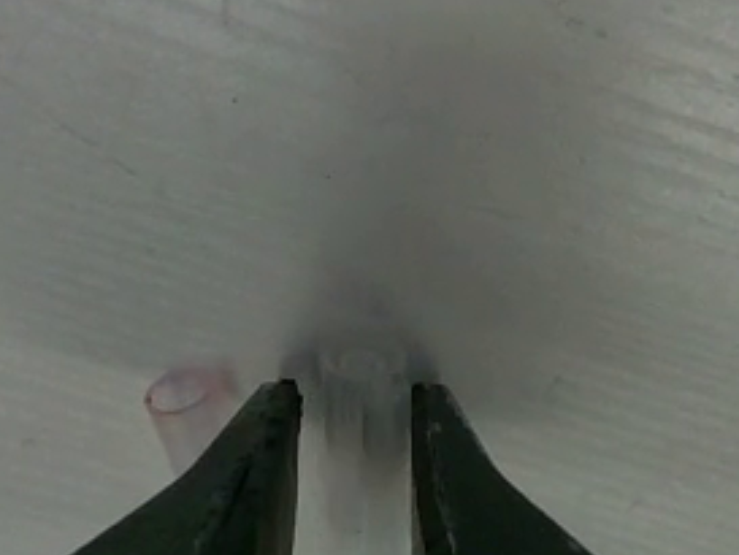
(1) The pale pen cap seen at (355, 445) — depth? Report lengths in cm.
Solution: 15.7
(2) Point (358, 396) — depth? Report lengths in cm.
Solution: 15.2
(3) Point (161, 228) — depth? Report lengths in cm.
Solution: 14.1
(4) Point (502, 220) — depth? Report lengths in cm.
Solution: 13.3
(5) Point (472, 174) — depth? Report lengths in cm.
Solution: 13.0
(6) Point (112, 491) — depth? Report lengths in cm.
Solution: 16.9
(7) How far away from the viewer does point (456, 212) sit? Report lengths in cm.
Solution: 13.3
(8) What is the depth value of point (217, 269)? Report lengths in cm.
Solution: 14.3
